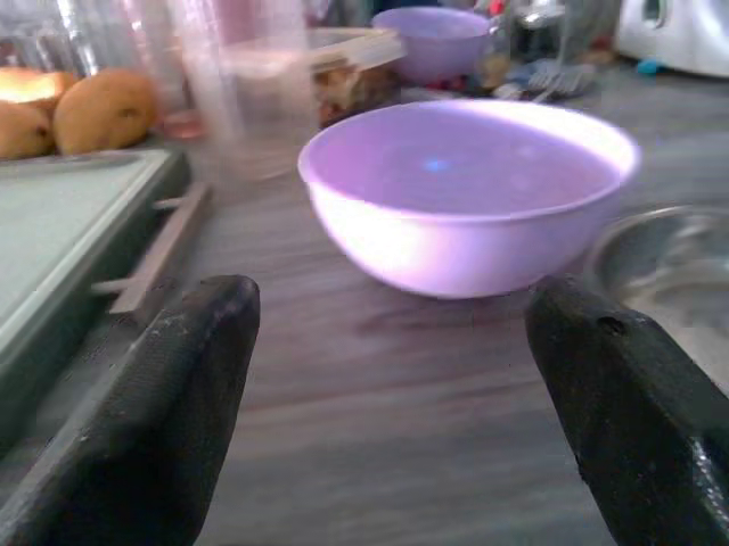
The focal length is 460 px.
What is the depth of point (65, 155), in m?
0.38
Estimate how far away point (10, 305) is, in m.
0.20
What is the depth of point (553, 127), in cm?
23.0
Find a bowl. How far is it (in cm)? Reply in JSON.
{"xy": [451, 198], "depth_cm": 23.9}
